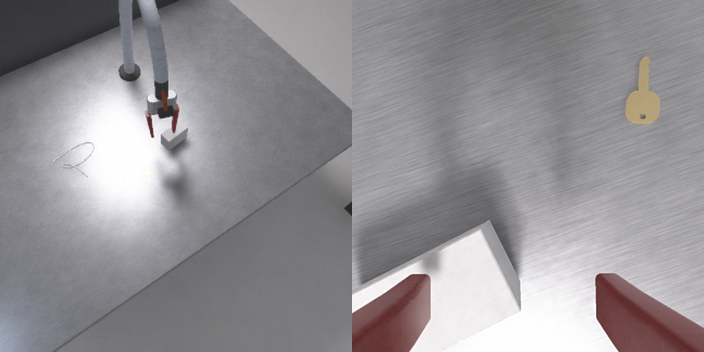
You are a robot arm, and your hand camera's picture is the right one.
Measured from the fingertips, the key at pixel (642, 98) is 155mm away.
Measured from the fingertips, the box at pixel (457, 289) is 35mm away.
